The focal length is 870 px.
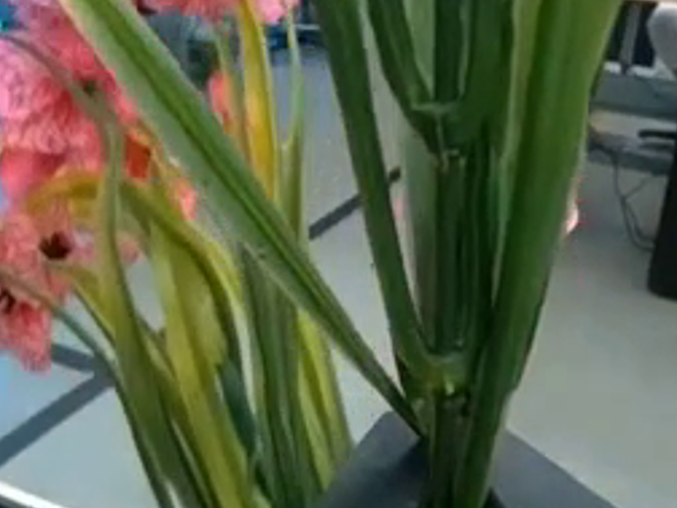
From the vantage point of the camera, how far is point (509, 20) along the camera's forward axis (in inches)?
3.13

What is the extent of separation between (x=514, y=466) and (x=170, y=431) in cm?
6.9

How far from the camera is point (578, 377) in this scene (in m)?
2.196

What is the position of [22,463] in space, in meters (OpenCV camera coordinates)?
(-0.655, 0.437, 1.809)

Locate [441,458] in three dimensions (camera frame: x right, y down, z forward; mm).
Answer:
(11, 21, 90)

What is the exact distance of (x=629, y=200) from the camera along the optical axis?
3.245 meters

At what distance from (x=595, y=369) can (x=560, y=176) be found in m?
2.269

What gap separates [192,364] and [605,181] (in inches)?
135.96

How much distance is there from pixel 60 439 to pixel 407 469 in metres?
1.939

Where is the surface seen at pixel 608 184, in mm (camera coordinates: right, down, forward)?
(1054, -270, 3387)

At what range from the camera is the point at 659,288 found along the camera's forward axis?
2.581 meters

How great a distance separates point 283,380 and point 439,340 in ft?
0.203

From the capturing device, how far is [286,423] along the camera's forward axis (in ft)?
0.475

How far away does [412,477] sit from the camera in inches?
3.31

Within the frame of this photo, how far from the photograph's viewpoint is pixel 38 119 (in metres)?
0.142

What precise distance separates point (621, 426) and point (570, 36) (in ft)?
6.828

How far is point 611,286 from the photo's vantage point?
8.650ft

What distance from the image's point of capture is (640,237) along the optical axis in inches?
116.55
